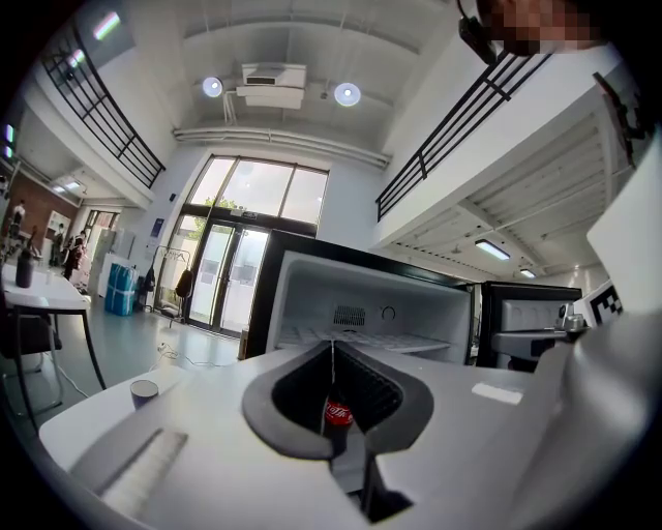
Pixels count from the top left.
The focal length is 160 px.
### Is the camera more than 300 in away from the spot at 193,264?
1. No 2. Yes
1. No

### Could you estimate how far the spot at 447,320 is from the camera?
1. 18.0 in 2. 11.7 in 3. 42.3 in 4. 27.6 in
2. 11.7 in

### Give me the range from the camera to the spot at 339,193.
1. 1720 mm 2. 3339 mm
2. 3339 mm

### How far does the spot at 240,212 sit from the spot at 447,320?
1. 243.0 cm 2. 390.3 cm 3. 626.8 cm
2. 390.3 cm

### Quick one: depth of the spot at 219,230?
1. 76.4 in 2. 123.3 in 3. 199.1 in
2. 123.3 in

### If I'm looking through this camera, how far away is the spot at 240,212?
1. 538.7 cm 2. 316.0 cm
2. 316.0 cm

